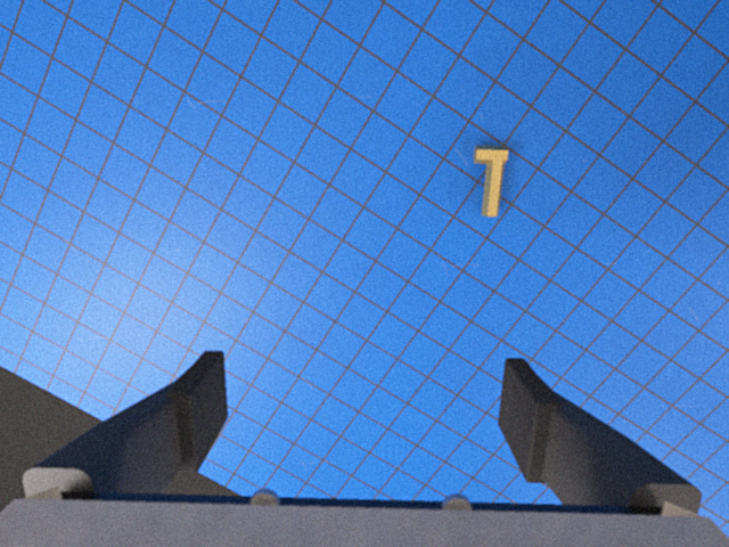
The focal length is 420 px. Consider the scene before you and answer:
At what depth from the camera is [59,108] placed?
0.232 m

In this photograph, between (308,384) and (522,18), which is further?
(308,384)

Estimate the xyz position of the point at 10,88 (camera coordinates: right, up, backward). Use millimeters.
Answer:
(-195, 102, -230)

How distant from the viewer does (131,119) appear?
0.232m

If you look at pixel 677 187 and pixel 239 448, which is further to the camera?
pixel 239 448

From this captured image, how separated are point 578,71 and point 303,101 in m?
0.143

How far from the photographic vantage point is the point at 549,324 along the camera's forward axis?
0.252 m

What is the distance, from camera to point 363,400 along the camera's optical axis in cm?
27.3

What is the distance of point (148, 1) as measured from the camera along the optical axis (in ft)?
0.706

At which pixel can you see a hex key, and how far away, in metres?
(492, 176), 0.222 metres

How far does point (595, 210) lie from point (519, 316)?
0.238 feet

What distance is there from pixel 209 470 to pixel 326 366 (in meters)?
0.119

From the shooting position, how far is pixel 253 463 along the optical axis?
0.953 feet

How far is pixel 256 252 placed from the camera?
249mm

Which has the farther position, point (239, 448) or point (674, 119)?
point (239, 448)

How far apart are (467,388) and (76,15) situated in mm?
304

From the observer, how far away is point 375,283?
0.822ft

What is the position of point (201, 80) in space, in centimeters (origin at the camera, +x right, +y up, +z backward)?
(-8.8, 10.4, -22.4)
